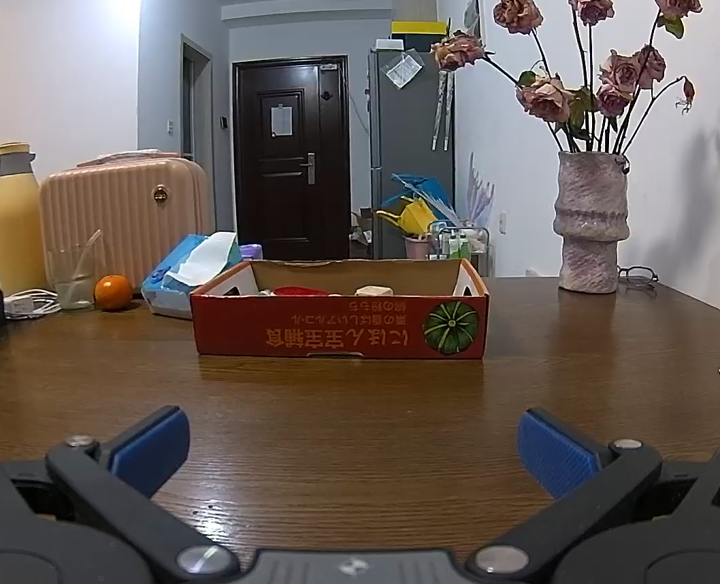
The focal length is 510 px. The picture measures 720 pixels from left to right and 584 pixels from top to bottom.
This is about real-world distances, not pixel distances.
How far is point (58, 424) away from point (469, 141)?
9.096ft

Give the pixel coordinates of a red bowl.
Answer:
(301, 292)

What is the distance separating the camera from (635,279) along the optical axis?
2.884 ft

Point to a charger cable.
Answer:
[28, 303]

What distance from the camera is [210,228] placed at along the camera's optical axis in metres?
0.929

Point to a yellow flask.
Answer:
(14, 224)

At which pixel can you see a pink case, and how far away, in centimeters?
(126, 210), 79.0 centimeters

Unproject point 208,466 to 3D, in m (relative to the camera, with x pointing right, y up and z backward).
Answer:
(-0.109, -0.127, -0.340)

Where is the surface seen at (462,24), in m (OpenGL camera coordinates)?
(0.609, 1.584, -2.663)

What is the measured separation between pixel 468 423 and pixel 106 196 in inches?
27.68

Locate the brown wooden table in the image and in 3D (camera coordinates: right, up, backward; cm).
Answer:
(354, 448), at (-0.4, -11.7, -36.8)

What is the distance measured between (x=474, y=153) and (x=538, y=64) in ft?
3.681

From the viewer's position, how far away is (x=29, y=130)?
272.1 centimetres

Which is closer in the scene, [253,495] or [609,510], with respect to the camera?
[609,510]

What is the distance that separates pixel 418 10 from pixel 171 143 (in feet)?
7.192

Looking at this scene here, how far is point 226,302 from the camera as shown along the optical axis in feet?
1.775

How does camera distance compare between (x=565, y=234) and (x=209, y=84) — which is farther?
(x=209, y=84)

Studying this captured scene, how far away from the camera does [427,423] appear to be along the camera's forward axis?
40.3 centimetres

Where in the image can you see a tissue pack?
[191,275]

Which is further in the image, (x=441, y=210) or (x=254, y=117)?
(x=254, y=117)

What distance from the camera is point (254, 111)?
488.8 centimetres

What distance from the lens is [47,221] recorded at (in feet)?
2.565

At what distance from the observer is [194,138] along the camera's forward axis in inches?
165.93
